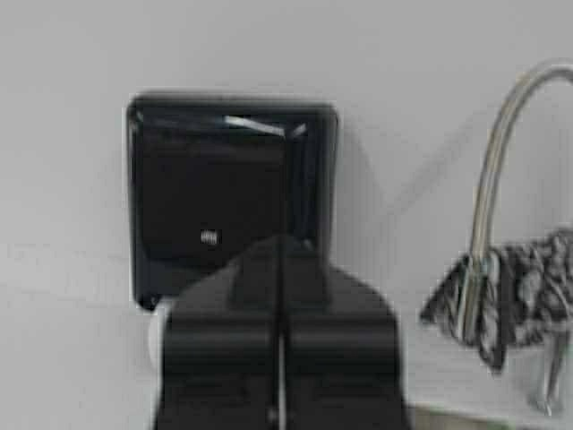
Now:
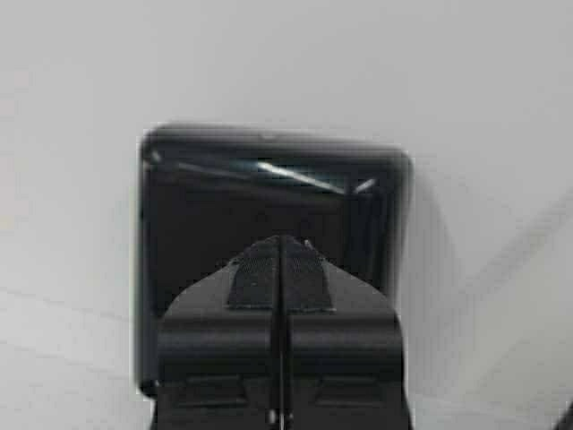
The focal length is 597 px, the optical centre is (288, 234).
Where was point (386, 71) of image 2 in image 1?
[317, 43]
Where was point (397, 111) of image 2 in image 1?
[328, 75]
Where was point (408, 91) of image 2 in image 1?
[335, 59]
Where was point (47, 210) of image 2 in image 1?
[48, 171]
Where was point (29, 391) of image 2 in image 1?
[44, 318]
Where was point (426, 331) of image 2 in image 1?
[360, 248]
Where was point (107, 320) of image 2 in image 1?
[104, 259]
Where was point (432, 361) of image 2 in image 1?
[366, 272]
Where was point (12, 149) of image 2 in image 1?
[16, 120]
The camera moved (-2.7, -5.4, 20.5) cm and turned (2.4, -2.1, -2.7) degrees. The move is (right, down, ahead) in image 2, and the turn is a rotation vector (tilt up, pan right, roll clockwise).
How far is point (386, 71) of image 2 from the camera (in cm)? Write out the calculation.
Match in image 1: (317, 43)
Lens distortion: small
With the camera's turn undone = (317, 43) rotated by (-2.4, 2.1, 2.7) degrees = (347, 72)
Parallax in x = 347 - 386 = -39 px
Pixels from centre = 347 - 288 = 59 px
Depth = (focal length × move right - pixels from centre × move ahead) / parallax = (597 × (-2.7) - 59 × 20.5) / (-39) = (-1611.9 - 1209.5) / (-39) = -2821.4 / (-39) = 72.3 cm
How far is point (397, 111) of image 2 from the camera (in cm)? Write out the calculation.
Match in image 1: (328, 75)
Lens distortion: small
With the camera's turn undone = (328, 75) rotated by (-2.4, 2.1, 2.7) degrees = (356, 104)
Parallax in x = 356 - 397 = -41 px
Pixels from centre = 356 - 288 = 68 px
Depth = (focal length × move right - pixels from centre × move ahead) / parallax = (597 × (-2.7) - 68 × 20.5) / (-41) = (-1611.9 - 1394) / (-41) = -3005.9 / (-41) = 73.3 cm
